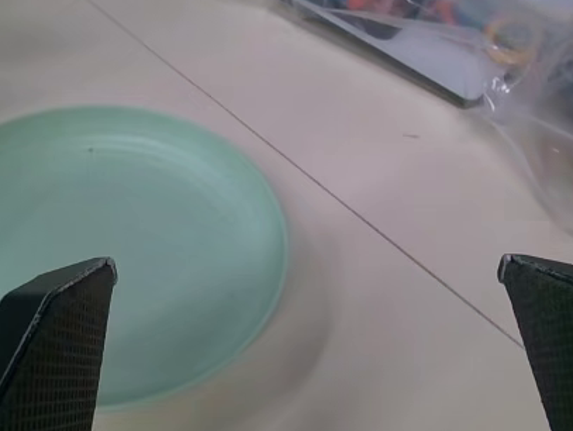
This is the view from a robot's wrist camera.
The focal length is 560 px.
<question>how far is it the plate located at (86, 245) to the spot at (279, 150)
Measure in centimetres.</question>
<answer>About 15.2 centimetres, straight-line.</answer>
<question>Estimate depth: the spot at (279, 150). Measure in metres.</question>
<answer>About 0.384 metres from the camera.</answer>
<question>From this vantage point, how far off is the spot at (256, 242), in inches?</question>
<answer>Somewhere near 11.8 inches.</answer>
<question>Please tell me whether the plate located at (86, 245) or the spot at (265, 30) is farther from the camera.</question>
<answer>The spot at (265, 30) is more distant.</answer>
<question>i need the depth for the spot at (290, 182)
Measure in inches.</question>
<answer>Maybe 14.3 inches.</answer>
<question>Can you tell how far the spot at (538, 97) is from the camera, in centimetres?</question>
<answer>Depth: 43.2 centimetres.</answer>
